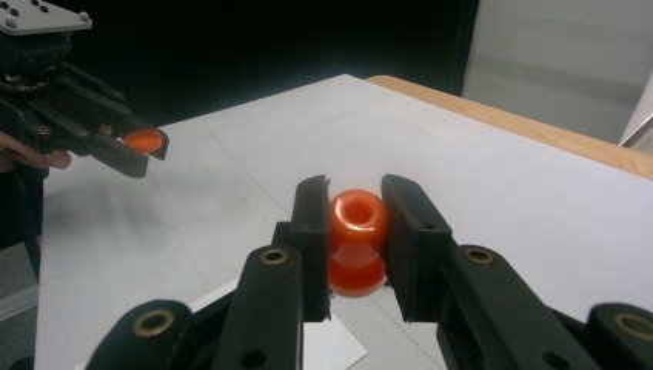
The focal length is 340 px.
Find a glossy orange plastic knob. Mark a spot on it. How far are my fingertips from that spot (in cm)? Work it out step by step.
Where the fingertips would meet: pixel (352, 204), depth: about 11.2 cm
Glossy orange plastic knob: pixel (359, 211), depth: about 9.7 cm
Ahead = object depth - fingertip depth = 9.7 - 11.2 = -1.5 cm
Right of the fingertips: about 0.1 cm
Down from the fingertips: about 0.1 cm
Straight-line distance = sqrt(ahead^2 + right^2 + down^2) = sqrt((-1.5)^2 + 0.1^2 + 0.1^2) = 1.5 cm
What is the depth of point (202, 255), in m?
0.27
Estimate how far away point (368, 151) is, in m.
0.40
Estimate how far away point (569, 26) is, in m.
1.32
